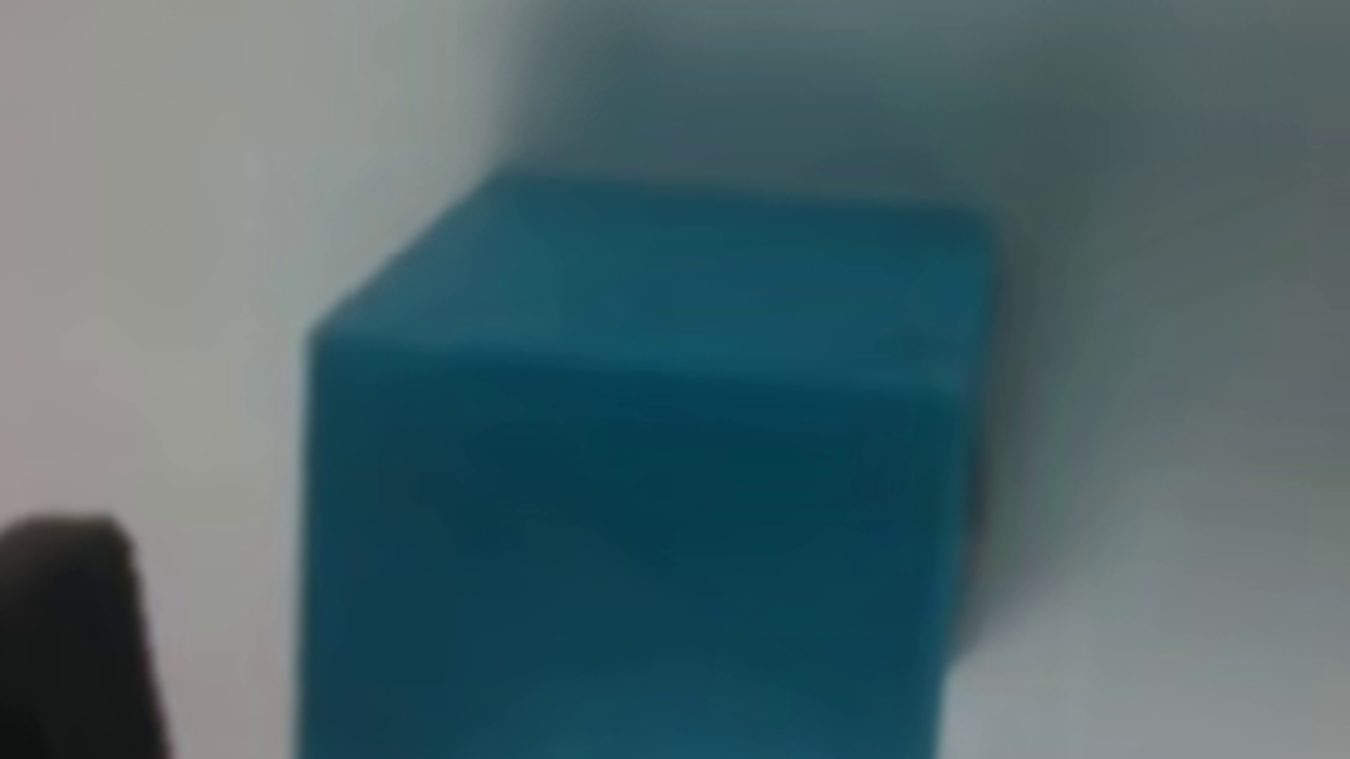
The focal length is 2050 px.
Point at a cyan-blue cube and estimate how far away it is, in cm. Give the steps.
Pixel: (639, 534)
Opposite edges: (306, 535), (967, 551)
Apparent size = sqrt((967 - 306)^2 + (551 - 535)^2) = 661 px
True size ≈ 3.9 cm
Depth = focal length * true size / apparent size = 2050 * 3.9 / 661 = 12.1 cm
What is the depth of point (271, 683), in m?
0.171
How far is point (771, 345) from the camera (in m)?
0.125
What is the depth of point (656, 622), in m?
0.120
